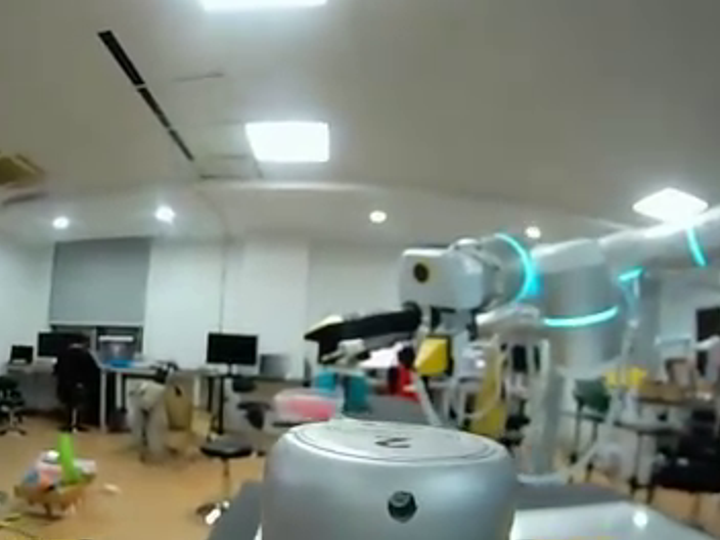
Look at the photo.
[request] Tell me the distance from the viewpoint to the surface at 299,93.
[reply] 2.645 m
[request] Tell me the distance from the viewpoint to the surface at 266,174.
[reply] 3.871 m
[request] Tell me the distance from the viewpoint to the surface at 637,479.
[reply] 1.668 m
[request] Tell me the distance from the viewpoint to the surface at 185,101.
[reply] 2.608 m
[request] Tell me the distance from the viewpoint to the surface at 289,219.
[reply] 4.718 m
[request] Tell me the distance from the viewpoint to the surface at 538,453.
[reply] 2.055 m
